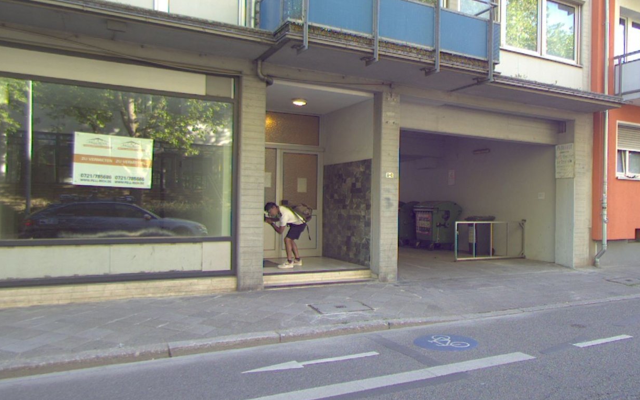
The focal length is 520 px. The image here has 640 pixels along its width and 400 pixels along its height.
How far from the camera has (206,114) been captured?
9911 millimetres

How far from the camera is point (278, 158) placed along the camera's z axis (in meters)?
11.2

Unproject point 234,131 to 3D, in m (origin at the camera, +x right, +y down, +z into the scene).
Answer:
(-1.34, -1.05, 8.36)

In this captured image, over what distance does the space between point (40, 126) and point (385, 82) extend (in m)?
11.3

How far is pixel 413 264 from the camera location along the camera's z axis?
10.7 meters

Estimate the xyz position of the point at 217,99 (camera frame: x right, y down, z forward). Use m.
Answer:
(-1.62, -1.56, 8.52)

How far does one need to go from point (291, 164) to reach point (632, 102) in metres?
8.60

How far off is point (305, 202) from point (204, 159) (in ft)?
6.79

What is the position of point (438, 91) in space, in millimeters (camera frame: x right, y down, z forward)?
(2335, -2047, 9931)

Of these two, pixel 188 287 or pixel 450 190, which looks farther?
pixel 450 190

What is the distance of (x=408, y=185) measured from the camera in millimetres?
18011

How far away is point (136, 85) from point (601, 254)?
35.3 ft

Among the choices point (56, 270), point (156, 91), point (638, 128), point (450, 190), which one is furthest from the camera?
point (450, 190)

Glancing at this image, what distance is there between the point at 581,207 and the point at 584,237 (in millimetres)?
690

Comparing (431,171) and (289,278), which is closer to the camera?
(289,278)

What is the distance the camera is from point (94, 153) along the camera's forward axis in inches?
302

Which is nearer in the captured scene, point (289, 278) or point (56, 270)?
point (56, 270)

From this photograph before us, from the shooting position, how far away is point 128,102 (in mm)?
9075

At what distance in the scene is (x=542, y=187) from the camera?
12.5 m

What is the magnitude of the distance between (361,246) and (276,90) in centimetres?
322

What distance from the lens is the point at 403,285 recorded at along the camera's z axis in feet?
29.1

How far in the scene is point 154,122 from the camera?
37.5 feet

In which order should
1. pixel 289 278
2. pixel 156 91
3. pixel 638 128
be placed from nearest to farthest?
pixel 156 91, pixel 289 278, pixel 638 128
